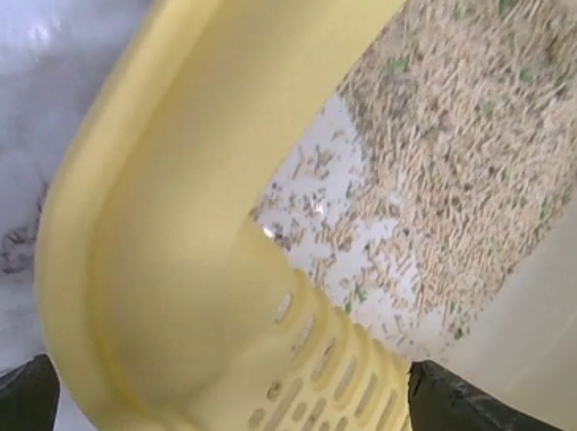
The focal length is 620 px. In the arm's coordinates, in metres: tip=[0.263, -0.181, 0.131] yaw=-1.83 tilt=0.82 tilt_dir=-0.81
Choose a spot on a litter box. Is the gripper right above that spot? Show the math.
Litter box: at (201, 351)
Where the gripper would land: (210, 360)
Offset right in the picture ≈ -0.003 m
Offset up in the picture ≈ 0.003 m
Picture right, in the arm's axes = (cos(yaw), sin(yaw)) = (cos(-1.83), sin(-1.83)) = (-0.256, -0.967)
Picture up, in the arm's axes = (-sin(yaw), cos(yaw)) = (0.967, -0.256)
Move = offset right × picture right + offset up × picture up = -0.003 × (-0.256, -0.967) + 0.003 × (0.967, -0.256) = (0.004, 0.002) m
Target = tip + move = (0.263, -0.181) + (0.004, 0.002) = (0.267, -0.179) m
Distance to move = √(0.004² + 0.002²) = 0.004 m
Lined up (within 0.02 m)? 0.004 < 0.02, so yes
